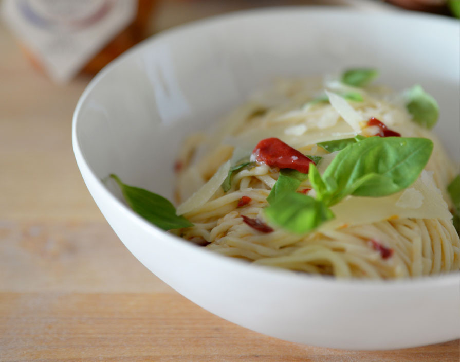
1. Width across the red chili pepper piece located at x=281, y=155, please.
1.0 centimeters.
2. I'd like to know the width of the green basil leaf located at x=376, y=166.
[1] 0.6 centimeters [2] 2.2 centimeters [3] 1.1 centimeters
2
3. What's the z-distance of the green basil leaf located at x=376, y=166 from the camera?
[1] 25.3 centimeters [2] 54.8 centimeters
1
4. Guess how far the shaved parmesan cheese located at x=390, y=206 is from the lens.
[1] 25.3 centimeters [2] 50.2 centimeters
1
